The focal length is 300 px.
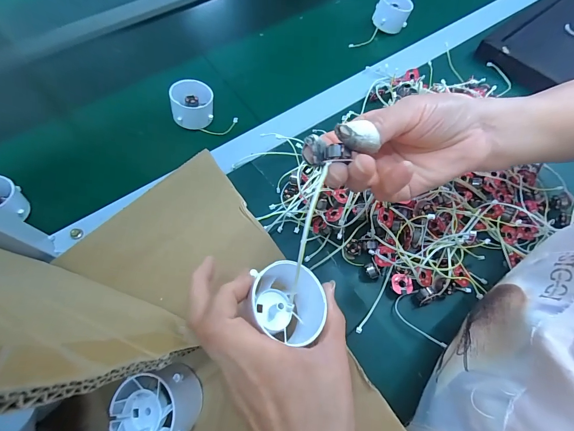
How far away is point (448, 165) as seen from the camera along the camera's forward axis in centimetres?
20.1

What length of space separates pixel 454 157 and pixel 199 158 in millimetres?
209

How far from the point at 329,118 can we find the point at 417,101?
0.708 feet

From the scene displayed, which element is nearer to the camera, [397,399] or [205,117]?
[397,399]

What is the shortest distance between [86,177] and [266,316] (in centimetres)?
38.0

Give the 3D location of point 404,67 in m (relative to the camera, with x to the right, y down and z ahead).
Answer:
(0.166, -0.210, 0.427)

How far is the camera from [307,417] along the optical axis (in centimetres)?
14.7

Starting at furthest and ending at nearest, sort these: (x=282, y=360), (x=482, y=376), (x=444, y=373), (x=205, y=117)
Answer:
(x=205, y=117), (x=444, y=373), (x=482, y=376), (x=282, y=360)

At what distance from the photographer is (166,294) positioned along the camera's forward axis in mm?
248

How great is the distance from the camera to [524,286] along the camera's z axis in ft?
0.688

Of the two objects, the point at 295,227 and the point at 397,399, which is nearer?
the point at 397,399

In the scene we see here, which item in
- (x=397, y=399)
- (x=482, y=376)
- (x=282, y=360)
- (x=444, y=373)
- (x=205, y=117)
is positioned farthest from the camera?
(x=205, y=117)

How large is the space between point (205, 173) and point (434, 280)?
24.3cm

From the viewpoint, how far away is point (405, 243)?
0.972ft

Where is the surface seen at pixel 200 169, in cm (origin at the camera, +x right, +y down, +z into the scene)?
(-8.0, -4.3, 27.6)

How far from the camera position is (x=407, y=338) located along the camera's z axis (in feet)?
0.906

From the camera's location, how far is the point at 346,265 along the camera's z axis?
0.308 metres

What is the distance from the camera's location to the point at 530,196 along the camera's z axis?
33.5 centimetres

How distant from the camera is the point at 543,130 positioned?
21.9cm

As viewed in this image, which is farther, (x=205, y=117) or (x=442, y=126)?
(x=205, y=117)

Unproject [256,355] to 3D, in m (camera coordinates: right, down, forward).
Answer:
(-0.014, 0.067, 0.144)

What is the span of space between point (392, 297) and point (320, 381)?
0.162m

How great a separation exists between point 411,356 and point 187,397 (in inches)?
7.54
